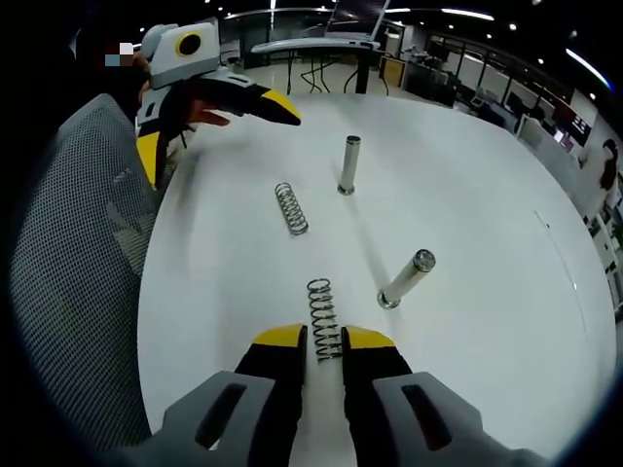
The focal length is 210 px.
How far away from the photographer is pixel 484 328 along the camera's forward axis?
0.12m

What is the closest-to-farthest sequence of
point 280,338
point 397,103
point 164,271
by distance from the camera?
point 280,338, point 164,271, point 397,103

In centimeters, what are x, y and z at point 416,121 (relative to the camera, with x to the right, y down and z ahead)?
(20.3, -24.6, 34.9)

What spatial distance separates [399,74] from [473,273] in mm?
4987

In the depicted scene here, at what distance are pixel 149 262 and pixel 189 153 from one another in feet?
0.62

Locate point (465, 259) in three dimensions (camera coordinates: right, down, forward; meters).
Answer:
(0.138, 0.020, 0.158)

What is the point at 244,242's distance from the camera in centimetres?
16.1

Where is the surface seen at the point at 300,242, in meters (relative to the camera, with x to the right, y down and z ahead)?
(-0.015, 0.004, 0.163)

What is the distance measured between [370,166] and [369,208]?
71mm

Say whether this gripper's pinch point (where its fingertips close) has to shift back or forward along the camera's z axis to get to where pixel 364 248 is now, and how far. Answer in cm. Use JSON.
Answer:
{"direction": "forward", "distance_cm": 3.6}

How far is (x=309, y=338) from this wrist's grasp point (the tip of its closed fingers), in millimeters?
12

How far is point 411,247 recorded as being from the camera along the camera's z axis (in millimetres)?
164

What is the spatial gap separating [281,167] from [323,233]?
0.338 feet

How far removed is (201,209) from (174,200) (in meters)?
0.05

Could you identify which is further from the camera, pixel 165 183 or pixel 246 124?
pixel 246 124

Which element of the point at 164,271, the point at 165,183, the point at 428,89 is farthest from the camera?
the point at 428,89

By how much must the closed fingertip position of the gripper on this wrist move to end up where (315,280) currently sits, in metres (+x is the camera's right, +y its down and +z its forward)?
(-0.006, -0.031, 0.019)

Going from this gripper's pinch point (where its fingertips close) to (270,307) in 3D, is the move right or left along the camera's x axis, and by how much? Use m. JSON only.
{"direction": "left", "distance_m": 0.037}

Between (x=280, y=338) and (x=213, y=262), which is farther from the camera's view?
(x=213, y=262)

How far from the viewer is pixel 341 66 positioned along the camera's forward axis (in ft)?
12.25

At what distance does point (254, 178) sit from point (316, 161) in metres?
0.07

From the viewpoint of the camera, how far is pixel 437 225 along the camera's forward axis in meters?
0.18

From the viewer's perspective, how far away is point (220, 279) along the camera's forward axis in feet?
0.46

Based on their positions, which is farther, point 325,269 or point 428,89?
point 428,89

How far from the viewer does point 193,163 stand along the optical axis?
231 mm

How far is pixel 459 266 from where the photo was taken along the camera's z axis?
0.505 ft

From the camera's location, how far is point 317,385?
4.03 inches
